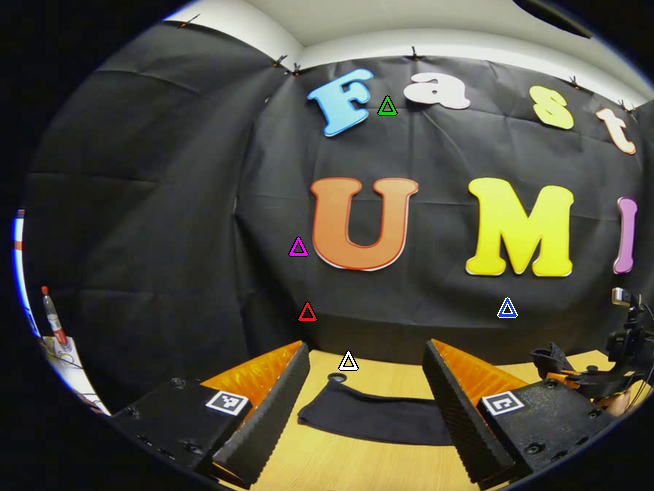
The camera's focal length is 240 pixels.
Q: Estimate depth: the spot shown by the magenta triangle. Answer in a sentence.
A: The spot shown by the magenta triangle sits about 778mm away.
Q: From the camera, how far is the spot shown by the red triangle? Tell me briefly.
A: Maybe 763mm.
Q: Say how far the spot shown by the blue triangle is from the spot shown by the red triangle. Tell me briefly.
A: approx 659mm
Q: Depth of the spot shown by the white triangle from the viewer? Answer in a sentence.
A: I'd estimate 712mm.
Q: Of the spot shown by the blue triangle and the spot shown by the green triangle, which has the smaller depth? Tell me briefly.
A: the spot shown by the blue triangle
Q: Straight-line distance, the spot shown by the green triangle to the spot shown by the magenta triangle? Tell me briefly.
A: Somewhere around 678mm.
